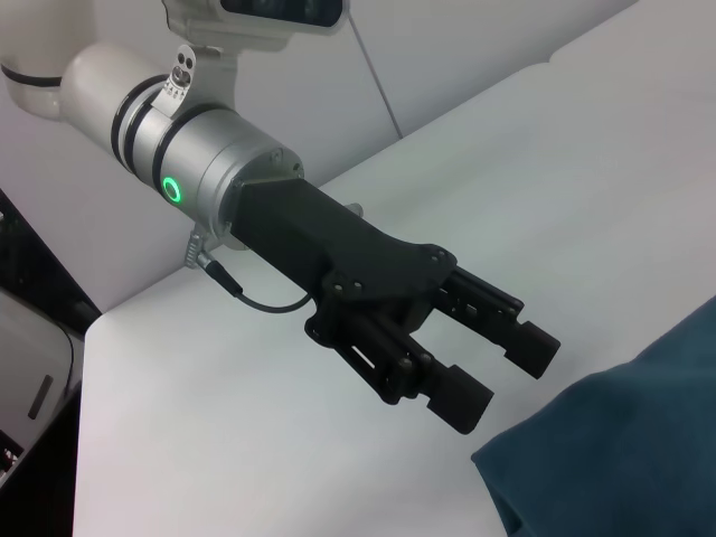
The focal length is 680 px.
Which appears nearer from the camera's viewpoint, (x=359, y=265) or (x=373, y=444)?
(x=359, y=265)

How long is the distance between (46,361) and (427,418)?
4.664 feet

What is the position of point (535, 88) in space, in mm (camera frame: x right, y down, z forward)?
(176, -188, 703)

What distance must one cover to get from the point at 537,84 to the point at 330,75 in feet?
0.706

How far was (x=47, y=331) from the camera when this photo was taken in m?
1.558

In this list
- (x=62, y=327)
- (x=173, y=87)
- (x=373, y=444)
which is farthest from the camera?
(x=62, y=327)

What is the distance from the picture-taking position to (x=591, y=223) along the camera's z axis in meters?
0.479

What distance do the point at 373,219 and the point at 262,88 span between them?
0.570 ft

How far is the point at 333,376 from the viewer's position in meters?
0.466

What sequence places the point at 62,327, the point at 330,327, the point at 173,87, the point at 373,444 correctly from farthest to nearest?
1. the point at 62,327
2. the point at 373,444
3. the point at 173,87
4. the point at 330,327

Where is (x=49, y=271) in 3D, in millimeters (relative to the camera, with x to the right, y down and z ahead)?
(-700, 1, 1522)

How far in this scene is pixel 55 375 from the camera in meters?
1.601

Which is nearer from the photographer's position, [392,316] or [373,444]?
[392,316]

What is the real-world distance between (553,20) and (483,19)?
0.090 meters

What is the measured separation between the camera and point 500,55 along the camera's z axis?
2.479ft

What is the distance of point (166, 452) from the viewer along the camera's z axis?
0.481 metres

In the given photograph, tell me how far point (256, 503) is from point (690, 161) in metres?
0.375

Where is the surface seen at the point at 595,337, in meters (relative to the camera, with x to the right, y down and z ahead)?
(0.132, 0.038, 0.390)

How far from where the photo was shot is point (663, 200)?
0.464 meters

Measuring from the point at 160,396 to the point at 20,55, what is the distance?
0.279m

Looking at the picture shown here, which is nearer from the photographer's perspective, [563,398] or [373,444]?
[563,398]

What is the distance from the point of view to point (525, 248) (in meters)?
0.488

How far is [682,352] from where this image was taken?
0.347 metres
